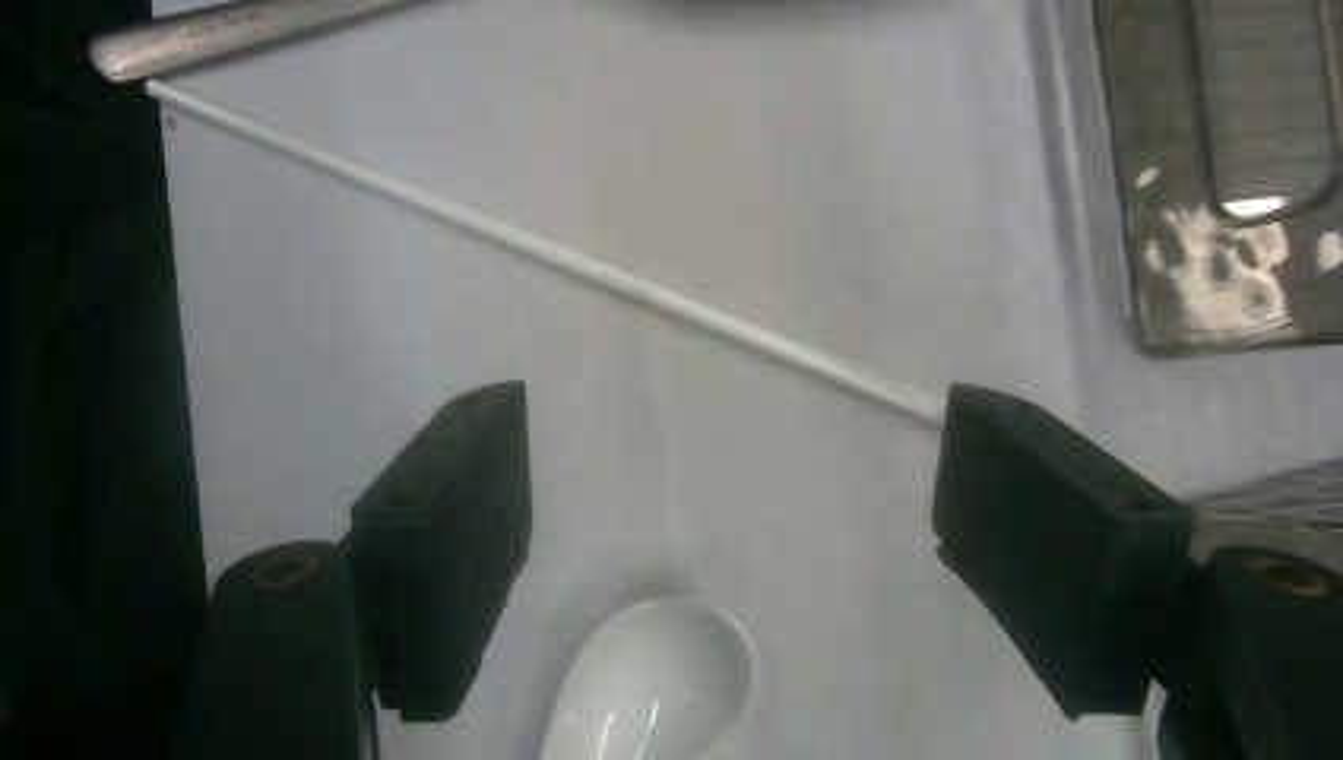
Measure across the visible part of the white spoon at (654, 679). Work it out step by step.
True size: about 4.7 cm
Edges: (568, 679), (755, 679)
Size in pixels = 755 - 568 = 187 px
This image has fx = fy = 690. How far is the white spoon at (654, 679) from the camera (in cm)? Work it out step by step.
Distance = focal length * true size / size in pixels = 690 * 4.7 / 187 = 17.3 cm
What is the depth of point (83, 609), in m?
0.187
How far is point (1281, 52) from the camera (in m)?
0.171
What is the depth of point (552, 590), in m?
0.176
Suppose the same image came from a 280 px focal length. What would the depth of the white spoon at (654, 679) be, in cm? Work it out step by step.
Distance = focal length * true size / size in pixels = 280 * 4.7 / 187 = 7.0 cm
